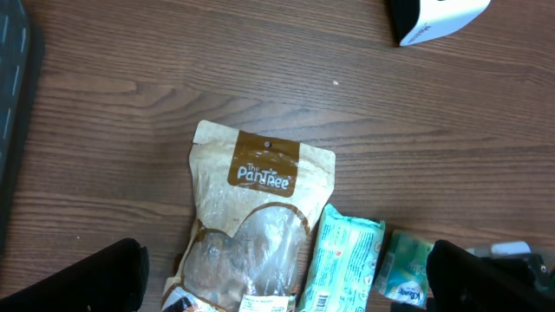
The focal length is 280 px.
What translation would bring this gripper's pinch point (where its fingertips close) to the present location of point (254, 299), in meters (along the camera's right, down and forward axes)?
(-0.024, 0.108, 0.184)

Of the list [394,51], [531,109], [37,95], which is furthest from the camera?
[531,109]

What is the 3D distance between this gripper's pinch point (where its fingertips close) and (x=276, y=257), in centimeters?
20.4

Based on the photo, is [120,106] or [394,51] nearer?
[120,106]

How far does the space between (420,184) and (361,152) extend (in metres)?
0.089

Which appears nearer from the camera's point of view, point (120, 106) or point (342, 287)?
point (120, 106)

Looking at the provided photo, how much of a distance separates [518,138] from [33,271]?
0.589 meters

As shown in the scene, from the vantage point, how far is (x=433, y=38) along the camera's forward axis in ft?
1.119

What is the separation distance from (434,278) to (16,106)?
32.8cm

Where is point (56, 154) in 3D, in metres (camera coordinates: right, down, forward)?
(-0.223, -0.002, 0.279)

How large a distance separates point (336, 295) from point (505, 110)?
32.4 cm

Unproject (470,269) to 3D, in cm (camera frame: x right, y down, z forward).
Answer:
(5.0, 3.0, 7.3)

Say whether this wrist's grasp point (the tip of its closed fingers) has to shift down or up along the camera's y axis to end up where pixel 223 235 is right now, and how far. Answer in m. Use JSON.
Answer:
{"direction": "down", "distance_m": 0.042}

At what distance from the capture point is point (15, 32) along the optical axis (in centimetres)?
23.5

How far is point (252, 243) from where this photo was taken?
0.281 m

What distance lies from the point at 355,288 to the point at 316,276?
49mm

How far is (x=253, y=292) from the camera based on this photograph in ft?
0.915

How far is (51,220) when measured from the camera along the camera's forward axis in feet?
0.914

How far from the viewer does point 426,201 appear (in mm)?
351

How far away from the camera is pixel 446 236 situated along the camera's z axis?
0.356 meters

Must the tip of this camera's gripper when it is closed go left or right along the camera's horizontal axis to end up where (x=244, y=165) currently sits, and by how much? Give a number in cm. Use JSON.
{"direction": "left", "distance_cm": 3.5}

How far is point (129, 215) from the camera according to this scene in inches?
11.46

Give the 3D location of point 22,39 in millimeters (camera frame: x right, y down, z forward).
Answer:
(-223, -102, 242)

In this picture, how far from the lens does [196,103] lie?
11.86 inches

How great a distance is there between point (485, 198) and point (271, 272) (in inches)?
11.63

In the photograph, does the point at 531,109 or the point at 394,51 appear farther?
the point at 531,109

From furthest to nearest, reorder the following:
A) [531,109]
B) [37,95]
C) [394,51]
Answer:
[531,109] > [394,51] > [37,95]
